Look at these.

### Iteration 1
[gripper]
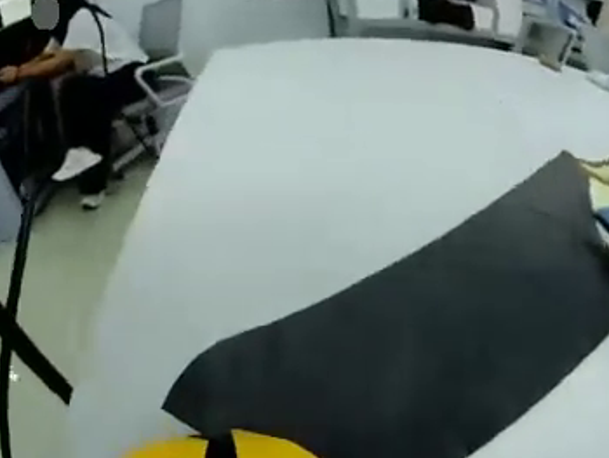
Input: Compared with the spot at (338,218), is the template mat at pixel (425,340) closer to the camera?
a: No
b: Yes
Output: b: Yes
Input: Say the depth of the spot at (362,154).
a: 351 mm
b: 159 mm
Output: a: 351 mm

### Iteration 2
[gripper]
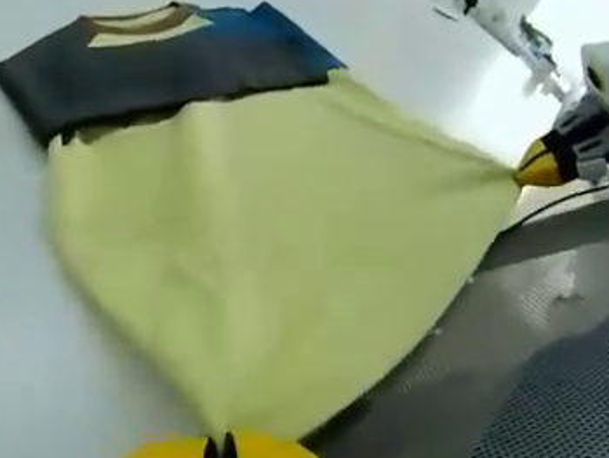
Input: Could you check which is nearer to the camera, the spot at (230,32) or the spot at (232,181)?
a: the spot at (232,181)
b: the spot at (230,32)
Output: a: the spot at (232,181)
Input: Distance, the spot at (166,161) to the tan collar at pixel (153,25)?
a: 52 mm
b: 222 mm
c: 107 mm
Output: b: 222 mm
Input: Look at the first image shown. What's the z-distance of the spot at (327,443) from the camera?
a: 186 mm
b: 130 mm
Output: b: 130 mm
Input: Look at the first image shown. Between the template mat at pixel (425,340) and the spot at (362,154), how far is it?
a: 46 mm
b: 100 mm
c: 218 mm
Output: c: 218 mm
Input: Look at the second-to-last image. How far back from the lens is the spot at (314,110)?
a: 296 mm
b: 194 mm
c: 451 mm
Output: c: 451 mm
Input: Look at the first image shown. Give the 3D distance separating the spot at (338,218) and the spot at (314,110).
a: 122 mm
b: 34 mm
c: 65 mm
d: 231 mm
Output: d: 231 mm
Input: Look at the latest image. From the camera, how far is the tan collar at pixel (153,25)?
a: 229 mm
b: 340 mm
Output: b: 340 mm
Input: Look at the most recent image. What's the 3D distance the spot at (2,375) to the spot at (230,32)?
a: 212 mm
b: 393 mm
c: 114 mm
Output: b: 393 mm
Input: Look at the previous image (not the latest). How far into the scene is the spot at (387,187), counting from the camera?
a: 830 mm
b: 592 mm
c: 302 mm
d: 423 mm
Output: c: 302 mm
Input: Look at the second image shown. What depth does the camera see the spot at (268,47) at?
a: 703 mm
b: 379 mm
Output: b: 379 mm
